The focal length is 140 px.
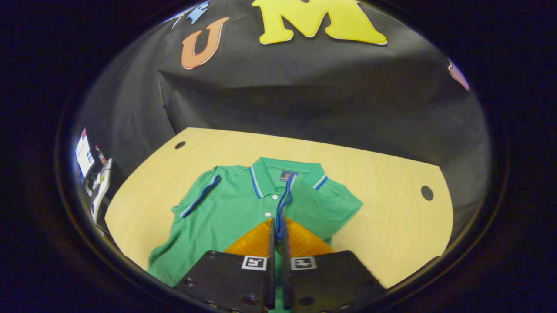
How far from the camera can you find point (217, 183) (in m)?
0.292

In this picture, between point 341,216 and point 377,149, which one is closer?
point 341,216

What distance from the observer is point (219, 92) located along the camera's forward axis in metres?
0.453

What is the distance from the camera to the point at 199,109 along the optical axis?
0.572m

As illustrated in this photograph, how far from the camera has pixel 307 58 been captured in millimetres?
256

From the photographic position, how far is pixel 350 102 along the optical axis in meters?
0.303

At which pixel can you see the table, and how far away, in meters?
(383, 208), 0.206 meters

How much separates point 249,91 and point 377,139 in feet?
1.431

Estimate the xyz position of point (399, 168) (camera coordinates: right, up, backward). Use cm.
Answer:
(33.2, -2.4, -28.0)

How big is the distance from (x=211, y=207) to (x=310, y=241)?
0.712 feet

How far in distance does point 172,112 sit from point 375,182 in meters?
1.005

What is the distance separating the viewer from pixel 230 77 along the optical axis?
0.381 metres

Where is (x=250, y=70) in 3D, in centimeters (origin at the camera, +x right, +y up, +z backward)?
(-9.1, 31.9, -34.0)

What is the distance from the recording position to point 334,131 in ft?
1.281

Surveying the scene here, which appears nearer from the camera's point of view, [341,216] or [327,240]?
[327,240]

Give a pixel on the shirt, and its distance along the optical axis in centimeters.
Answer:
(226, 213), 22.5 centimeters

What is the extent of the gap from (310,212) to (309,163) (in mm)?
139

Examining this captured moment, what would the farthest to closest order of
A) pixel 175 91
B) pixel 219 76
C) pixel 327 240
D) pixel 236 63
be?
pixel 175 91, pixel 219 76, pixel 236 63, pixel 327 240

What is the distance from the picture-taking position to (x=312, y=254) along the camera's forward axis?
0.073 metres
